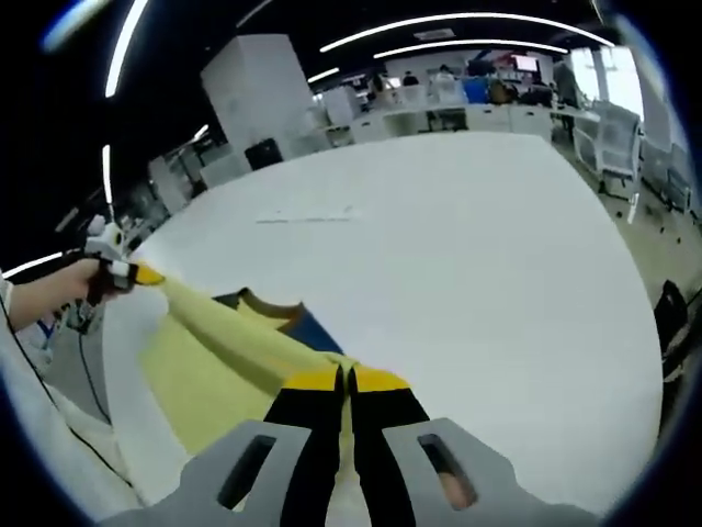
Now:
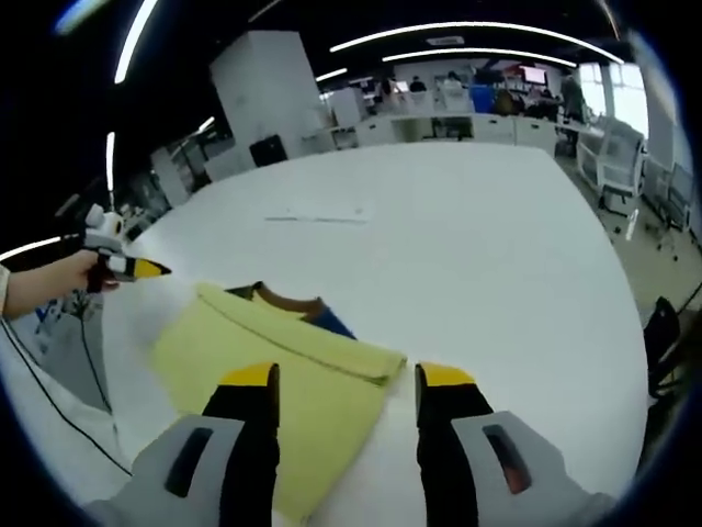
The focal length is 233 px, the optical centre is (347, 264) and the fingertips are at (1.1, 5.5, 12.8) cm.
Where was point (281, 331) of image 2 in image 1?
[252, 341]
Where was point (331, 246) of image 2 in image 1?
[318, 247]
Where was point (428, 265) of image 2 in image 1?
[418, 262]
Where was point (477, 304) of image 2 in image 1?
[471, 303]
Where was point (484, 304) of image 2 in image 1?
[478, 303]
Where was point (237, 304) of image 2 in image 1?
[220, 313]
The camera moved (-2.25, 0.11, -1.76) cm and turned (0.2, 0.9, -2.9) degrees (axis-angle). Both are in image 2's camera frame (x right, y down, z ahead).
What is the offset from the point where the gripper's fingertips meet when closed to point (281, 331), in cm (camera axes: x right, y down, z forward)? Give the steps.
Match in image 1: (252, 341)
Lens distortion: too large to triangulate
Depth by eye: about 24.9 cm
Right of the camera: about -7.5 cm
Down from the camera: about 7.5 cm
Offset = (right, down, depth) - fingertips = (-7.5, 7.5, 24.9) - (1.1, 5.5, 12.8) = (-8.6, 2.0, 12.1) cm
Between the fingers? no
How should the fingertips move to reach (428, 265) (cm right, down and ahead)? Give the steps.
Match in image 1: (418, 262)
Lens distortion: too large to triangulate
Depth by eye: about 28.1 cm
Right of the camera: about 10.1 cm
Down from the camera: about 0.0 cm
Offset = (right, down, depth) - fingertips = (10.1, 0.0, 28.1) - (1.1, 5.5, 12.8) = (9.0, -5.5, 15.3) cm
Between the fingers? no
